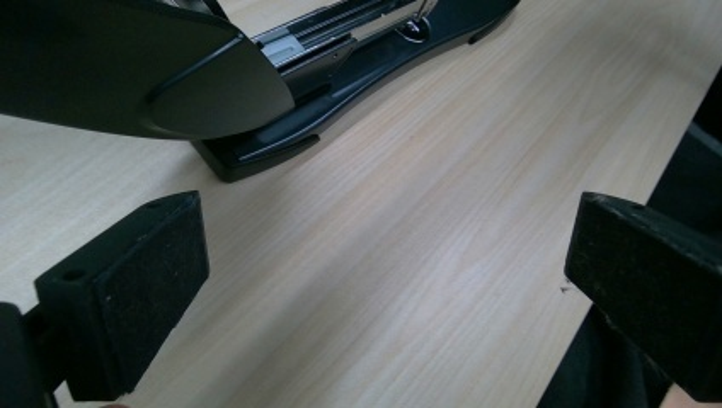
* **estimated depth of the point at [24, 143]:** 15.3 centimeters.
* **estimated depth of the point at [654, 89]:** 27.9 centimeters.
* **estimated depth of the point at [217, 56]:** 9.4 centimeters.
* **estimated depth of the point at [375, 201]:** 18.6 centimeters.
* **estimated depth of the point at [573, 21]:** 28.1 centimeters.
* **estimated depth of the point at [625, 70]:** 27.8 centimeters.
